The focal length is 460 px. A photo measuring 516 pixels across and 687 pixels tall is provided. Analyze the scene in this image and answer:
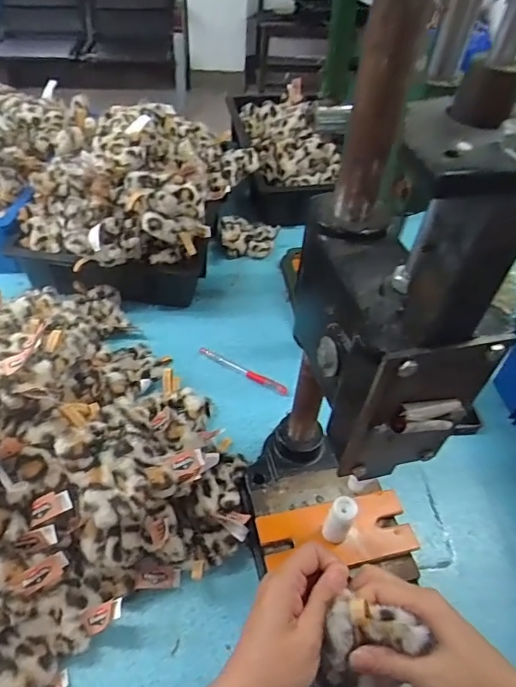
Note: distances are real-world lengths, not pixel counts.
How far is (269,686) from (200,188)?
2.435ft

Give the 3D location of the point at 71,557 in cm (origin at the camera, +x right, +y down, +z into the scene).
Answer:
(-19.2, 22.1, 45.4)

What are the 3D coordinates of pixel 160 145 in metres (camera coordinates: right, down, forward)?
(-0.166, -0.336, 0.797)

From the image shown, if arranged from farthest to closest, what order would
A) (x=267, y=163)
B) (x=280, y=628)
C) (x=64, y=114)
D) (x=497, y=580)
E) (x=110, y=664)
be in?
(x=267, y=163), (x=64, y=114), (x=497, y=580), (x=110, y=664), (x=280, y=628)

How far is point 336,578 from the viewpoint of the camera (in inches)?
13.72

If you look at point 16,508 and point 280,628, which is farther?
point 16,508

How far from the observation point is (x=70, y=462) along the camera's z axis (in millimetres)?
424

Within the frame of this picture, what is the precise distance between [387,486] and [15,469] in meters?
0.426

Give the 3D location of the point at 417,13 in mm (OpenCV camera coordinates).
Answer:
(83, -173, 254)

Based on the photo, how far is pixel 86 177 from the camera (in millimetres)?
664

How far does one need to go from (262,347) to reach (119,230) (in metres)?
0.276

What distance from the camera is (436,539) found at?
528 mm

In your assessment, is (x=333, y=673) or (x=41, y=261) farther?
(x=41, y=261)

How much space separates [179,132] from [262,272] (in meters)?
0.317

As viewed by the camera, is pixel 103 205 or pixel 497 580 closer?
pixel 497 580

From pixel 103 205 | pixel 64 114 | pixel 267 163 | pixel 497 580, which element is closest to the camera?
pixel 497 580

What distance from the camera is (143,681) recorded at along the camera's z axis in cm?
41.4

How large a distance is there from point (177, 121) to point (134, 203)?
0.354m

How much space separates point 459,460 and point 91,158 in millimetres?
718

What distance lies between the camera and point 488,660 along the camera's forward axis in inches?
12.77

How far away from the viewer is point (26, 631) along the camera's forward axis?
406mm

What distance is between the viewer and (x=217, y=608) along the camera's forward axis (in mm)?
462

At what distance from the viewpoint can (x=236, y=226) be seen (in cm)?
90.2
